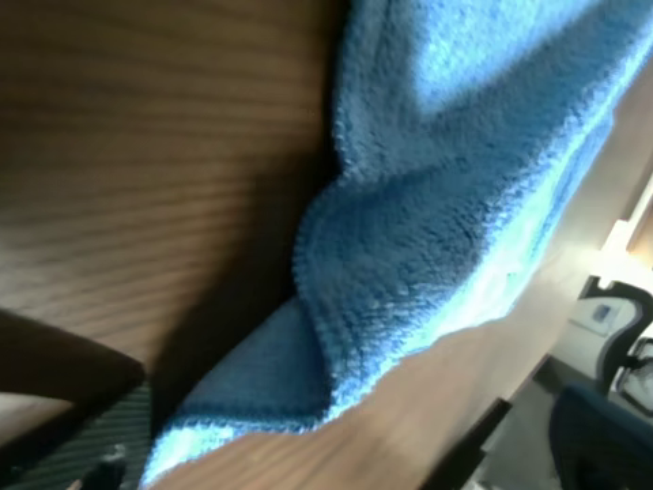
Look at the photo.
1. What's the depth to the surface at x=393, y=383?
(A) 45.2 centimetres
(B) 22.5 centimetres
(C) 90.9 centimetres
B
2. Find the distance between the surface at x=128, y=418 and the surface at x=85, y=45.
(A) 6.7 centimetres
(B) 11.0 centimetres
A
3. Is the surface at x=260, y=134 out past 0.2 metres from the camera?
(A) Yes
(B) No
B
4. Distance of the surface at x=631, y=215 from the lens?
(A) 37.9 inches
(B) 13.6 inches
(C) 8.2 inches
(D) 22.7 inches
A
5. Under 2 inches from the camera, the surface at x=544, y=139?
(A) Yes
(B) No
B
